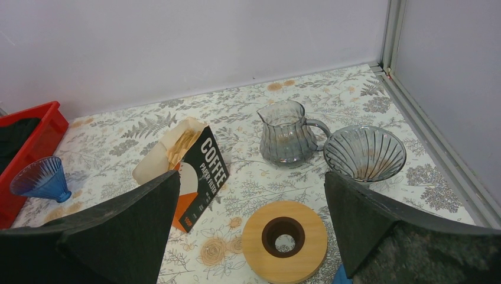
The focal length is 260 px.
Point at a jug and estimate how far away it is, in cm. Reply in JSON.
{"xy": [288, 146], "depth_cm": 44.8}
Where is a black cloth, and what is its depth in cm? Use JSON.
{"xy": [16, 132], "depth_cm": 65.7}
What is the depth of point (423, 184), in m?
0.40
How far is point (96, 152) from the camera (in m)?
0.64
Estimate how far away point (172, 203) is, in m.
0.14
